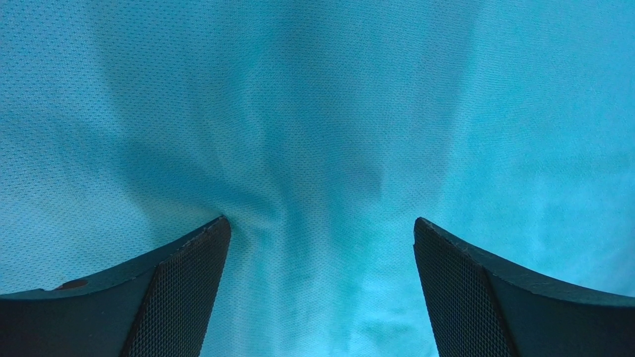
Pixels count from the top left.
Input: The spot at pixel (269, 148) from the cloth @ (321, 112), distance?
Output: 27 millimetres
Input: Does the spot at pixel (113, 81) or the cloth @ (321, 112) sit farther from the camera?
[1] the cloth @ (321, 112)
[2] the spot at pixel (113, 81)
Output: 1
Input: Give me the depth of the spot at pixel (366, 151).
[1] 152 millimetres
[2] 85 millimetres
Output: 1
